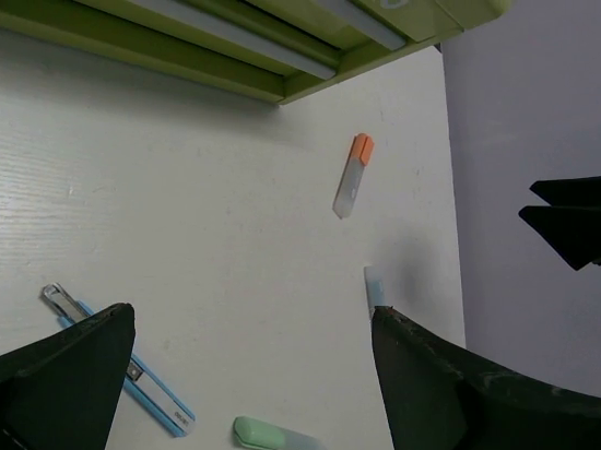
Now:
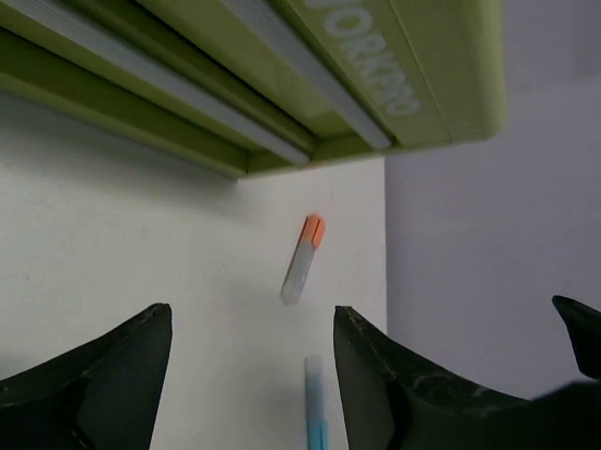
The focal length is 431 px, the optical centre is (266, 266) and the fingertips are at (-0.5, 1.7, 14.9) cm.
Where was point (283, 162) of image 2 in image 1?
[314, 80]
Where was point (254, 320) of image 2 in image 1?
[307, 230]
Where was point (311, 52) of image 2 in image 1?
out of view
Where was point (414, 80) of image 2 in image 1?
out of view
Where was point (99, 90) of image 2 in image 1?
[149, 38]
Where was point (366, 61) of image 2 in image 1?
out of view
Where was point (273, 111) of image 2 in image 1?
[298, 34]
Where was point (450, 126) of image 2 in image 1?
[452, 12]
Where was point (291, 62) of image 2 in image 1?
out of view
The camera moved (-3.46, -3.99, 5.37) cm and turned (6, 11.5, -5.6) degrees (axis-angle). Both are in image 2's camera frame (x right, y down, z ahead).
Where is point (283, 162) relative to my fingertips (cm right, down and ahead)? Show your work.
Match in image 1: (314, 80)
Lens distortion: small
Corrected for the turn = (314, 80) rotated by (-6, -11.5, 5.6) degrees = (242, 133)
Shift in x = 242 - 283 = -41 px
Pixels from centre = 242 - 266 = -24 px
Depth = (focal length * move right - pixels from centre * move ahead) / shift = (431 * (-3.46) - (-24) * 5.37) / (-41) = (-1491.26 - (-128.88)) / (-41) = -1362.38 / (-41) = 33.2 cm
Right of the camera = (x - centre x) * depth / focal length = (283 - 266) * 33.2 / 431 = 1.3 cm
Down from the camera = (y - centre y) * depth / focal length = (162 - 266) * 33.2 / 431 = -8.0 cm
From the fingertips = (right, down, depth) - fingertips = (1.3, -8.0, 33.2) - (-0.5, 1.7, 14.9) = (1.8, -9.7, 18.3) cm
Between the fingers? no
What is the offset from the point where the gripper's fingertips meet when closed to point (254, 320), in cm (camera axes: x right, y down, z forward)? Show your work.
Match in image 1: (307, 230)
Lens distortion: small
Corrected for the turn = (307, 230) rotated by (-6, -11.5, 5.6) degrees = (221, 275)
Shift in y = 275 - 320 = -45 px
Pixels from centre = 275 - 266 = 9 px
Depth = (focal length * move down - pixels from centre * move ahead) / shift = (431 * (-3.99) - 9 * 5.37) / (-45) = (-1719.69 - 48.33) / (-45) = -1768.02 / (-45) = 39.3 cm
Right of the camera = (x - centre x) * depth / focal length = (254 - 266) * 39.3 / 431 = -1.1 cm
Down from the camera = (y - centre y) * depth / focal length = (320 - 266) * 39.3 / 431 = 4.9 cm
From the fingertips = (right, down, depth) - fingertips = (-1.1, 4.9, 39.3) - (-0.5, 1.7, 14.9) = (-0.6, 3.2, 24.4) cm
Between the fingers? no
